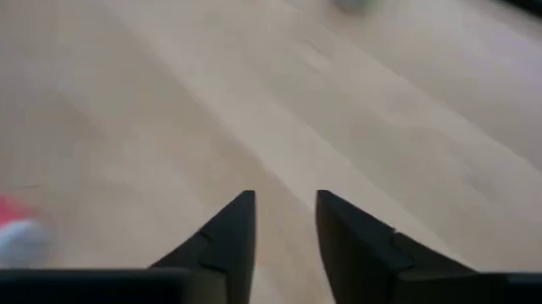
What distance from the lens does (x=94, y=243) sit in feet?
0.63

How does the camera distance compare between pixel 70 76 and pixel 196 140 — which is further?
pixel 70 76

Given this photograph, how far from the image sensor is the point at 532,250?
7.98 inches

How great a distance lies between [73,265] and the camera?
18.4cm

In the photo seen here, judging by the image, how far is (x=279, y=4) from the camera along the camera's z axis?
0.32 metres

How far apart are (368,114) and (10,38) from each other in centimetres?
32.3

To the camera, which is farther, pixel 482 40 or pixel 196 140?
pixel 482 40

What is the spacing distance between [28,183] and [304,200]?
18.4 cm

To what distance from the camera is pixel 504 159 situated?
23.7 cm

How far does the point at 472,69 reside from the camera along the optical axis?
285 millimetres

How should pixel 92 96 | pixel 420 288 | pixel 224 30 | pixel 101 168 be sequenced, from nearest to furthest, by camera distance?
pixel 420 288 < pixel 101 168 < pixel 92 96 < pixel 224 30

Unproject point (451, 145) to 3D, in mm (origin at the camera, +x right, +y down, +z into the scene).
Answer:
(129, -4, 241)

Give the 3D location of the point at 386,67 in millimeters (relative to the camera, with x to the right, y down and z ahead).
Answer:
(98, -72, 282)

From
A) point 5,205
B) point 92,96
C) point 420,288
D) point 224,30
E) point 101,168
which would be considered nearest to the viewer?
point 420,288

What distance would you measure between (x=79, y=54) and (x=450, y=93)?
1.032ft

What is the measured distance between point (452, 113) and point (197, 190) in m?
0.20

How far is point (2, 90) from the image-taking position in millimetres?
251

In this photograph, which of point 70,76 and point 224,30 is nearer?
point 70,76

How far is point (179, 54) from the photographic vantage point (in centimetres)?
28.1

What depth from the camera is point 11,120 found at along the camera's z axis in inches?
9.29

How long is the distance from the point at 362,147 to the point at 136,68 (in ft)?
0.64

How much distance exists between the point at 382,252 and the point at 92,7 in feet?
1.17

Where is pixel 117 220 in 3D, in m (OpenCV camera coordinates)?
(-0.096, 0.043, 0.200)
